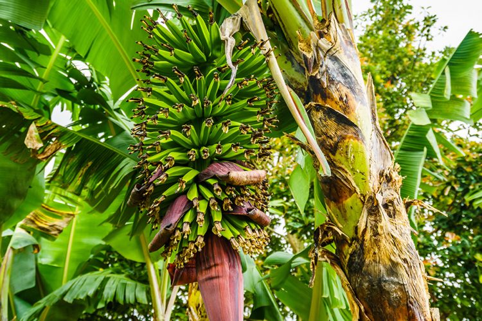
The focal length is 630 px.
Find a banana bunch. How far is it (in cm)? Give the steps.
Pixel: (201, 137)
Edge pixels: (189, 8), (201, 249)
Apparent size = √((201 − 189)² + (249 − 8)²) = 241 px
Real size ≈ 70.0 cm
Distance from the camera = focal length × real size ÷ apparent size = 630 × 70.0 ÷ 241 = 183.0 cm
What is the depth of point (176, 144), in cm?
184.9
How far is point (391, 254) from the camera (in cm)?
177.8
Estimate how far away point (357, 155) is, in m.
1.886
